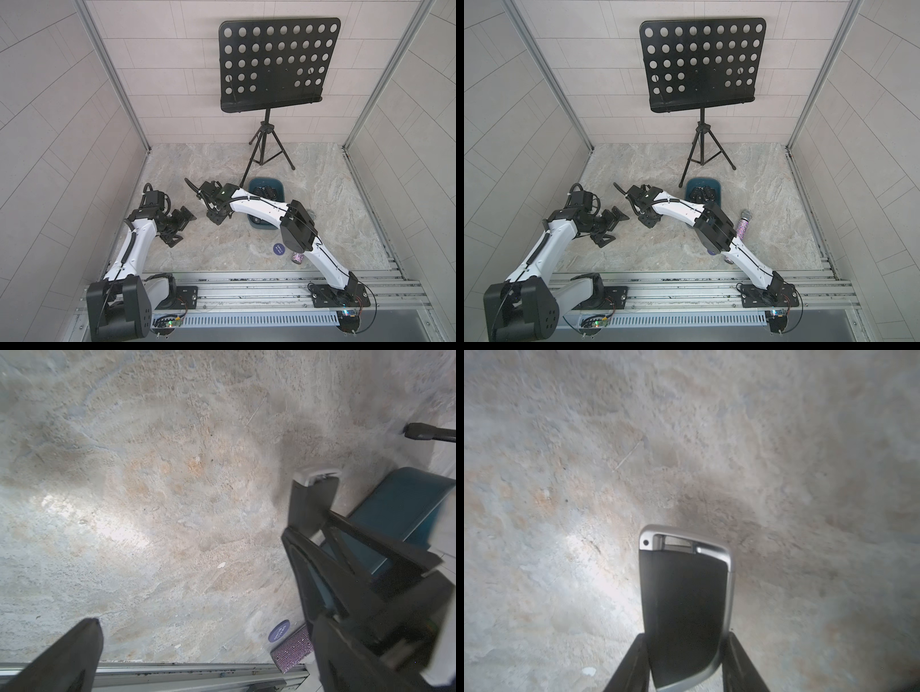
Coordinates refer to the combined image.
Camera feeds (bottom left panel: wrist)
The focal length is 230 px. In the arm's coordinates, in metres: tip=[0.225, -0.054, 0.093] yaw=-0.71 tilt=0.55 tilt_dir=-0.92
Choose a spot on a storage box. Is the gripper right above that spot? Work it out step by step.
Storage box: pixel (402, 508)
Where the gripper would land: (145, 514)
Offset right in the image ≈ 0.292 m
Offset up in the image ≈ -0.071 m (measured parallel to the ground, though from here the point appears above the landing spot)
Image right, in the arm's axes = (cos(yaw), sin(yaw)) = (cos(-0.71), sin(-0.71)) = (0.758, -0.652)
Image up, in the arm's axes = (-sin(yaw), cos(yaw)) = (0.652, 0.758)
Move = offset right · image right + offset up · image up = 0.292 · (0.758, -0.652) + (-0.071) · (0.652, 0.758) = (0.175, -0.244) m
New position = tip + move = (0.225, -0.054) + (0.175, -0.244) = (0.400, -0.298) m
Length of the move = √(0.175² + (-0.244)²) = 0.300 m
Lined up (within 0.02 m)? 0.300 ≥ 0.02, so no
